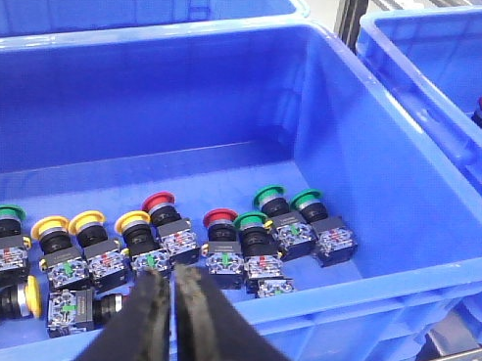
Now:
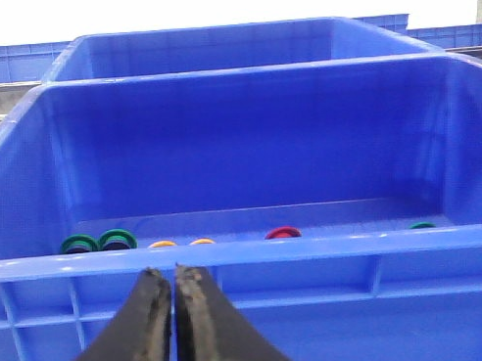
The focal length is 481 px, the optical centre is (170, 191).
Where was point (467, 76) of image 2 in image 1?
[321, 52]
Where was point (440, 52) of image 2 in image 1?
[304, 16]
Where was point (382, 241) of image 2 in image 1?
hidden
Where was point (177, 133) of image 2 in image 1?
[56, 97]
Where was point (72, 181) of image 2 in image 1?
out of view
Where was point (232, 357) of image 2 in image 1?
on the gripper
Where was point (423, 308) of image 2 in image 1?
hidden
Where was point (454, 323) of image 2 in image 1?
hidden
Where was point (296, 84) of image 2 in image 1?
[172, 51]
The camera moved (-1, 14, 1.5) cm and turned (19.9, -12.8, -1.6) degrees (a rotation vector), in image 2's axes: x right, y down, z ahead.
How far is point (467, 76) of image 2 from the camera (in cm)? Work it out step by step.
In image 1: (321, 52)
Lens distortion: small
With the camera's turn undone = (321, 52) rotated by (-19.9, 12.8, 1.6) degrees = (444, 224)
Shift in y = 224 - 76 = 148 px
Pixels from centre = 224 - 191 = 33 px
Depth = (focal length * move down - pixels from centre * move ahead) / shift = (481 * 14 - 33 * 1.5) / 148 = (6734 - 49.5) / 148 = 6684.5 / 148 = 45.2 cm
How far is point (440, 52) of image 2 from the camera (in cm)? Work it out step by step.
In image 1: (304, 16)
Lens distortion: small
With the camera's turn undone = (304, 16) rotated by (-19.9, 12.8, 1.6) degrees = (420, 189)
Shift in y = 189 - 52 = 137 px
Pixels from centre = 189 - 191 = -2 px
Depth = (focal length * move down - pixels from centre * move ahead) / shift = (481 * 14 - (-2) * 1.5) / 137 = (6734 - (-3)) / 137 = 6737 / 137 = 49.2 cm
